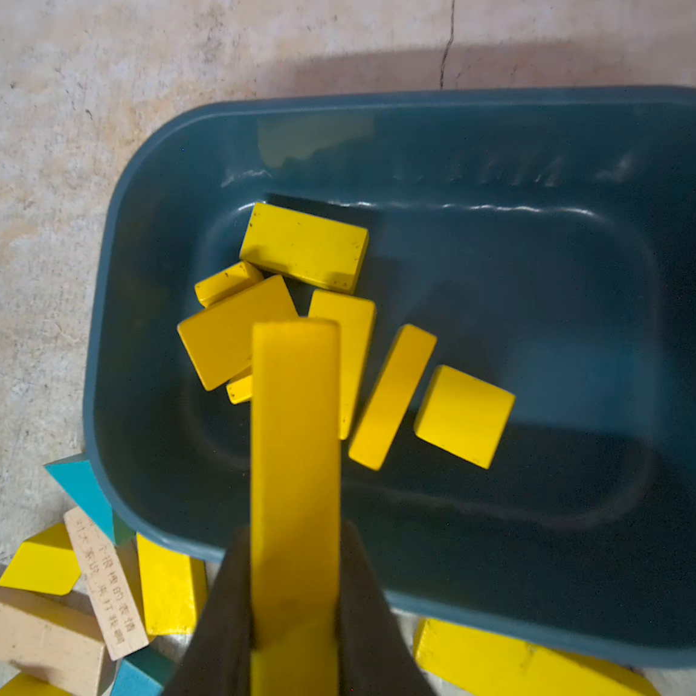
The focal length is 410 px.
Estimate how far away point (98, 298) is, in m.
0.17
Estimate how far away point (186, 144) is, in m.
0.17
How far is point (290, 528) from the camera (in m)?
0.08
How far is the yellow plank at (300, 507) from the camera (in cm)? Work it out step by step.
Actual span ≈ 1.7 cm
Edge pixels: (251, 507), (339, 507)
Apparent span = 339 - 251 = 88 px
Distance = focal length × actual span / apparent span = 410 × 1.7 / 88 = 7.9 cm
